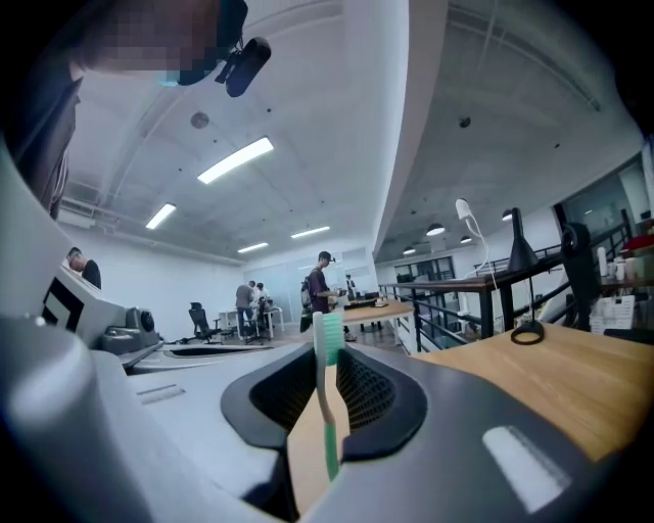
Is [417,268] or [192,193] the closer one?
[192,193]

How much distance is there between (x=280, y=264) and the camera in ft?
17.34

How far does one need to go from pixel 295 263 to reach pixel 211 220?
2975mm

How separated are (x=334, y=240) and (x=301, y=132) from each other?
11.113ft

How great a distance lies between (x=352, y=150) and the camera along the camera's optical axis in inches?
97.04

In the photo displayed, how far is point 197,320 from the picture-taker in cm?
247.9

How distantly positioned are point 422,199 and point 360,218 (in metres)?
2.01

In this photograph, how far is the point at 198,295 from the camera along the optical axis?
12.711ft

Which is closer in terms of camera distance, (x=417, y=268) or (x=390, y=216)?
(x=390, y=216)

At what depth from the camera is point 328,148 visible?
7.821ft

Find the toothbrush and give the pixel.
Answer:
(330,432)

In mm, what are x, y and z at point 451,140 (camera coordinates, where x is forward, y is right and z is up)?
(1893, 2234, 2231)

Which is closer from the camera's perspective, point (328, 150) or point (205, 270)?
point (328, 150)

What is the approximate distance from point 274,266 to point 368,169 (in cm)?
420.2

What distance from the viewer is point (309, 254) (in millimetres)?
5149

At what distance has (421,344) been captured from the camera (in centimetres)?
148.6

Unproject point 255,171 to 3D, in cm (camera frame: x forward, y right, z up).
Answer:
(260.6, -139.7, 181.4)

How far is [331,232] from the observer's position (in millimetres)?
5115
